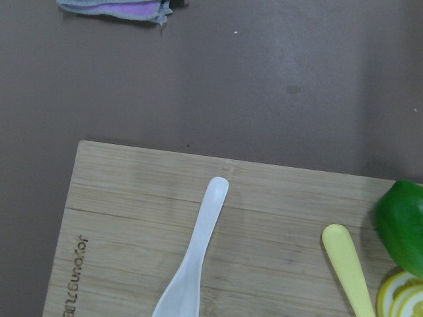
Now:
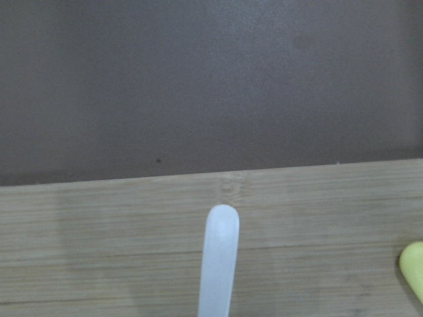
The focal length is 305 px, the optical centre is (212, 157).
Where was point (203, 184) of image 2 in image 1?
[212, 163]
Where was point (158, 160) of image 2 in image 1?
[187, 145]
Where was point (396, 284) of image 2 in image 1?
[319, 249]
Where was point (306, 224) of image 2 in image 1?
[269, 200]
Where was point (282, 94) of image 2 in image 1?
[273, 120]
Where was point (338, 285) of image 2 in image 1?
[282, 241]
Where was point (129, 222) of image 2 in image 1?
[162, 176]
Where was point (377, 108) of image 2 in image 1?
[332, 140]
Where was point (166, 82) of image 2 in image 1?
[202, 99]
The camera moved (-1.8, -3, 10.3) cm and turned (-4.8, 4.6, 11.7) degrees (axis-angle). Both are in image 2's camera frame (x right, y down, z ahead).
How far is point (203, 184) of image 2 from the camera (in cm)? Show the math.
Same point in image 1: (212, 163)
Lens distortion: small
Without the rotation = (212, 163) rotated by (4.8, -4.6, -11.7) degrees = (186, 140)
Shift in y = 140 - 184 = -44 px
Pixels from centre = 140 - 157 = -17 px
Depth = (focal length * move down - pixels from centre * move ahead) / shift = (305 * (-3) - (-17) * 10.3) / (-44) = (-915 - (-175.1)) / (-44) = -739.9 / (-44) = 16.8 cm
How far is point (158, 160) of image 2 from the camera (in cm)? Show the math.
Same point in image 1: (187, 145)
Lens distortion: small
Without the rotation = (187, 145) rotated by (4.8, -4.6, -11.7) degrees = (157, 127)
Shift in y = 127 - 160 = -33 px
Pixels from centre = 127 - 157 = -30 px
Depth = (focal length * move down - pixels from centre * move ahead) / shift = (305 * (-3) - (-30) * 10.3) / (-33) = (-915 - (-309)) / (-33) = -606 / (-33) = 18.4 cm
